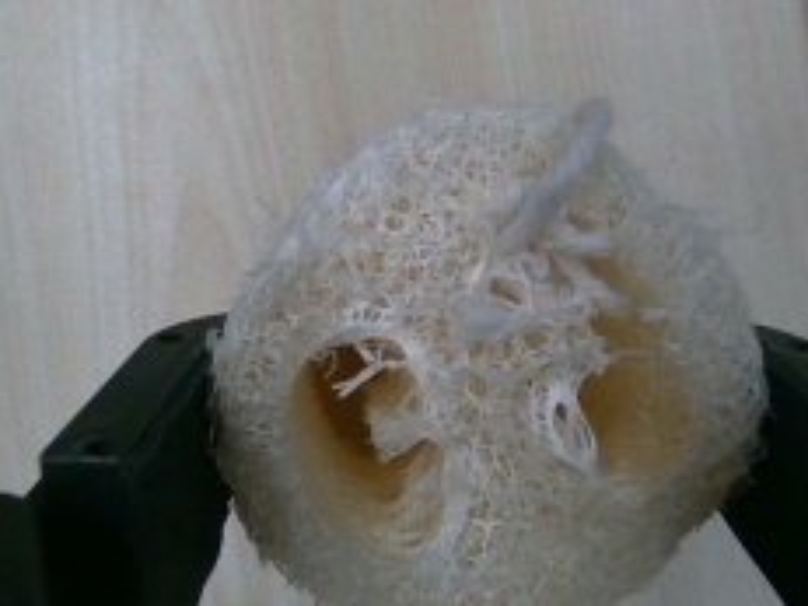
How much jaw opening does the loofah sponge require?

The loofah sponge is approximately 2.1 inches in width.

